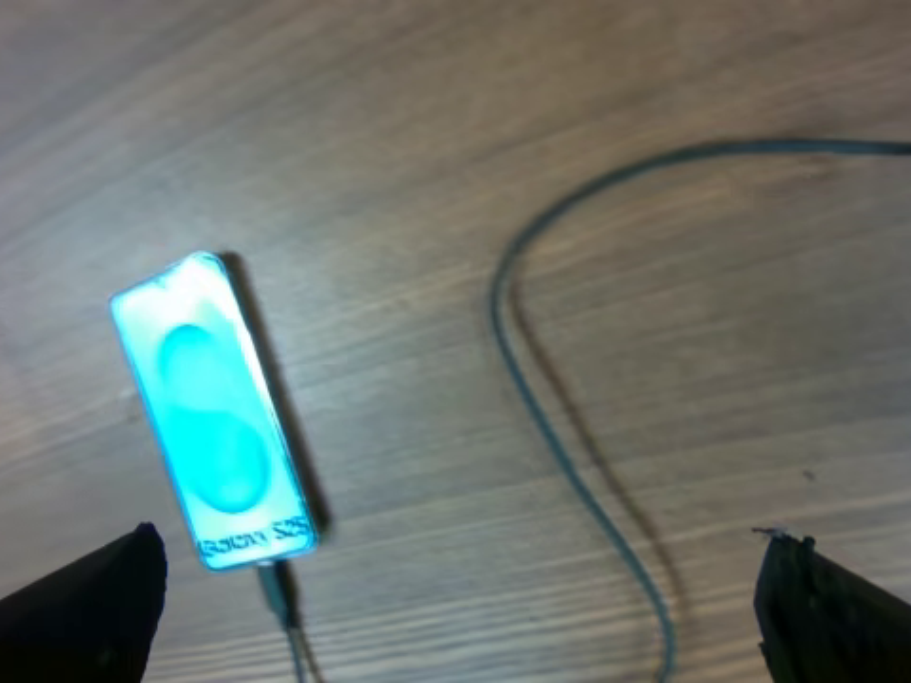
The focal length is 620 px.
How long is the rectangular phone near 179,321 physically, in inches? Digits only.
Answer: 5.7
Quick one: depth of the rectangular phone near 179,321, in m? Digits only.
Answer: 0.292
